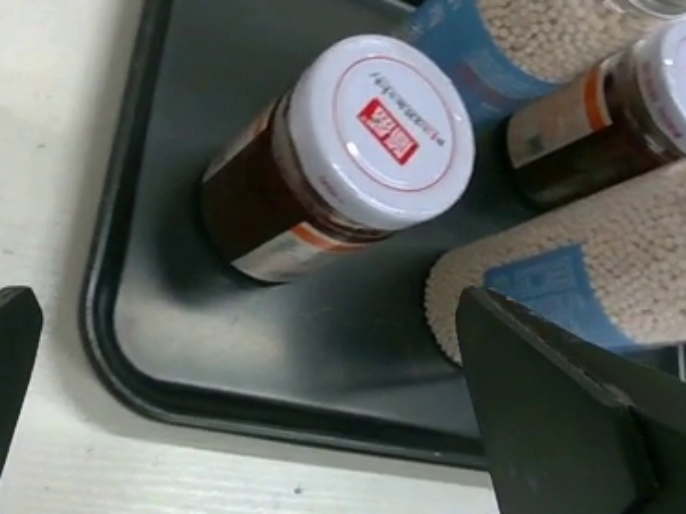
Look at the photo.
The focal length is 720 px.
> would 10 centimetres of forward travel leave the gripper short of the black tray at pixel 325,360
no
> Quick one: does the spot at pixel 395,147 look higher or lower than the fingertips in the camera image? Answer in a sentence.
The spot at pixel 395,147 is higher in the camera image.
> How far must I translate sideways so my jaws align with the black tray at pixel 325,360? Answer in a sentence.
The lateral shift required before the jaws line up with the black tray at pixel 325,360 is 2.8 centimetres to the right.
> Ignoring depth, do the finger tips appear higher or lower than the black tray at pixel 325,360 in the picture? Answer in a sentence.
The finger tips are higher in the picture.
